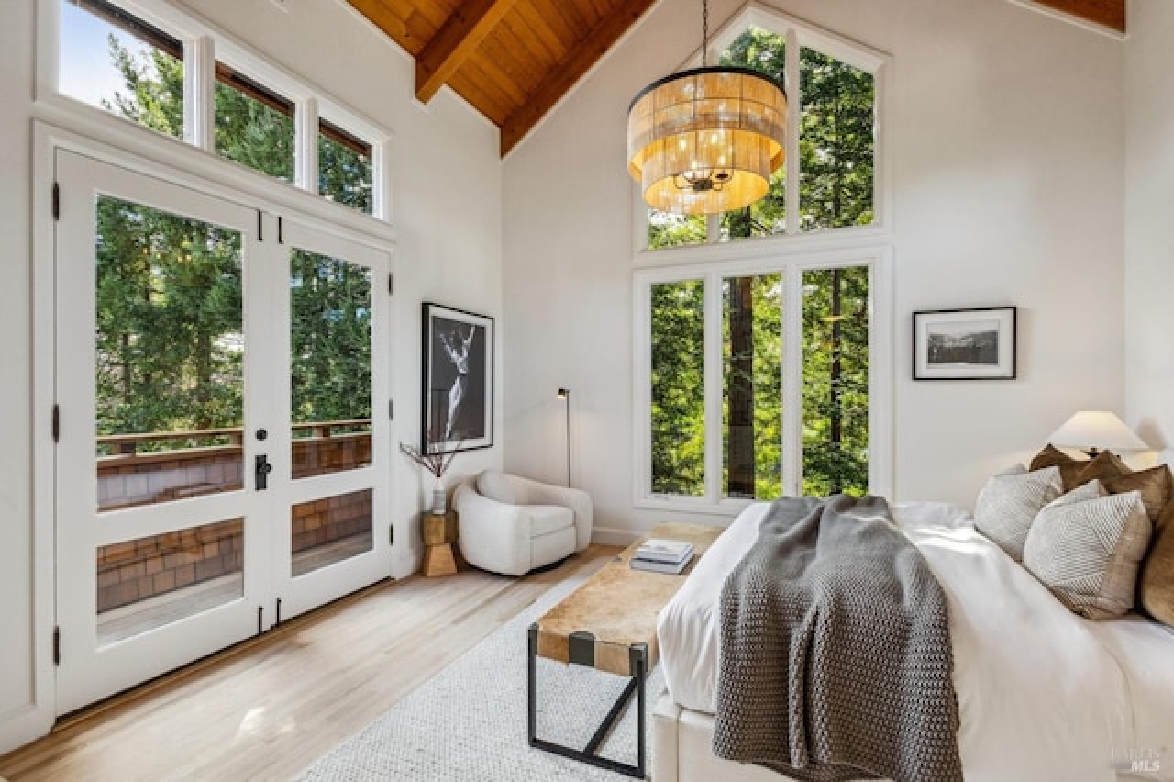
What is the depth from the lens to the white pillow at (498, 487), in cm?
430.9
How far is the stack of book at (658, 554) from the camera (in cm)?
265.6
